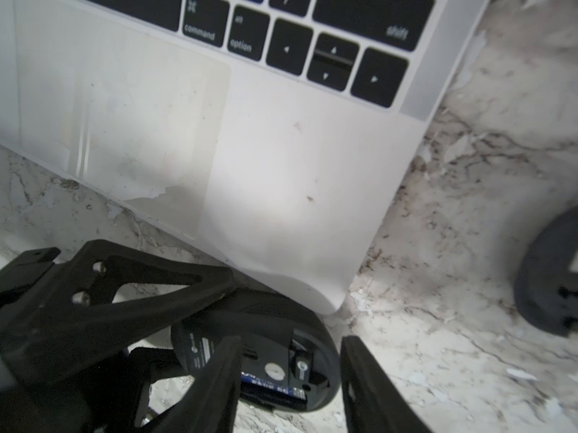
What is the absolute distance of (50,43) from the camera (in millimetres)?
129

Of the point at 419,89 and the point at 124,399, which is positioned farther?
the point at 124,399

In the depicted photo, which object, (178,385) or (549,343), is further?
(178,385)

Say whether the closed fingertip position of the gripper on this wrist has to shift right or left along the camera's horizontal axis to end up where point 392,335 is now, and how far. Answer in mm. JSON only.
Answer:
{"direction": "right", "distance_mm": 51}

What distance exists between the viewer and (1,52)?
0.140 m

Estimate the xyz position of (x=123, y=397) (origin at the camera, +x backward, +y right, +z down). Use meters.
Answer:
(-0.134, -0.093, 0.094)

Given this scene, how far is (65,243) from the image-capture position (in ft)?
0.593

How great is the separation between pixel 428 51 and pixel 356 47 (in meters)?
0.025

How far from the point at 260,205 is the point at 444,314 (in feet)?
0.335

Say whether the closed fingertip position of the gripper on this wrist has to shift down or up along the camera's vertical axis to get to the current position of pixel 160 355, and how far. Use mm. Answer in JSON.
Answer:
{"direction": "down", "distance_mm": 36}

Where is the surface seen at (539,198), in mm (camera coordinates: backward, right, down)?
(-96, 98, -6)

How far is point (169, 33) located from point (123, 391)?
17.8cm

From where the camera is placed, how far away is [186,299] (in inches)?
4.36

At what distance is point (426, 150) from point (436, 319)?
7.7 centimetres

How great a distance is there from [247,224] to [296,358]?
0.064 m

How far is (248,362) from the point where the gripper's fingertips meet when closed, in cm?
3.8

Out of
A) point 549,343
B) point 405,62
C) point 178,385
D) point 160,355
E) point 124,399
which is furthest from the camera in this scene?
point 178,385

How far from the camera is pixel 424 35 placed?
85 mm

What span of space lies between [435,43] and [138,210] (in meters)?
0.161

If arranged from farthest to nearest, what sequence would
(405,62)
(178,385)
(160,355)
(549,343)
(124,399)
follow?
(178,385) → (160,355) → (124,399) → (549,343) → (405,62)

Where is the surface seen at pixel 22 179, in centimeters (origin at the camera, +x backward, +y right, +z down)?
(-17.6, -19.8, -2.6)

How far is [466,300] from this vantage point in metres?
0.114

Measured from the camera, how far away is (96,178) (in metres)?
0.145

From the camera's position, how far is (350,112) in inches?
3.89

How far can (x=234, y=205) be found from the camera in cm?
12.5

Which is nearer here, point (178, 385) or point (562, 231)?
point (562, 231)

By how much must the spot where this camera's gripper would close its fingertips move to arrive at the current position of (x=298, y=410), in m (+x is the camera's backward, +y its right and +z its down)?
(-0.029, 0.001, 0.042)
